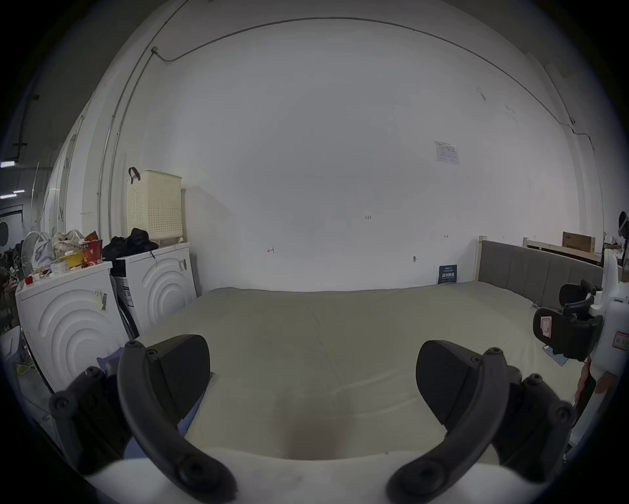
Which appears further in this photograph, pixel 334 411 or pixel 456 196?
pixel 456 196

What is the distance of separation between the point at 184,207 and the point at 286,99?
1115mm

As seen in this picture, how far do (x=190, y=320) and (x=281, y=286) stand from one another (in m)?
0.64

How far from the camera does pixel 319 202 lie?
3.750 feet

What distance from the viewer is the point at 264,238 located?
119.9 centimetres

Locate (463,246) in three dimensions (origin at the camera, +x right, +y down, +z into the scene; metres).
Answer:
(1.129, -0.049, 1.126)

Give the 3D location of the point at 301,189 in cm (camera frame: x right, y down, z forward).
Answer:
(-8.3, -40.3, 113.5)

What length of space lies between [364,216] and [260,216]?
674 millimetres

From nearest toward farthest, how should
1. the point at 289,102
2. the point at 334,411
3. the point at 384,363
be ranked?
the point at 334,411 → the point at 384,363 → the point at 289,102

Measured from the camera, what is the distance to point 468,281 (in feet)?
3.81

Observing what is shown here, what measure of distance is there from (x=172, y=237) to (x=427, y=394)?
56.07 inches

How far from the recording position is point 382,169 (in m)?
1.09

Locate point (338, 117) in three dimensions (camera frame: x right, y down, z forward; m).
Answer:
(0.162, -0.913, 1.038)

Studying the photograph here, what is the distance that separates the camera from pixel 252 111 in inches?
41.40

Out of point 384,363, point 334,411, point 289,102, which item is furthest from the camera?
point 289,102

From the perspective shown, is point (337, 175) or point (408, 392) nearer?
point (408, 392)

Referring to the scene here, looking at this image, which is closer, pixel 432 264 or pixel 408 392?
pixel 408 392

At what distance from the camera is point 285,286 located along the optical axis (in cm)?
124.0

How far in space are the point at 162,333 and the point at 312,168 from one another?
1220 mm

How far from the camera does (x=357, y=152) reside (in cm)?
107.5

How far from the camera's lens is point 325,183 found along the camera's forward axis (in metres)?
1.12

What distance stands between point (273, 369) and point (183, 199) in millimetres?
1376

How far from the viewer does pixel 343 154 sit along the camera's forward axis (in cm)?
108.3
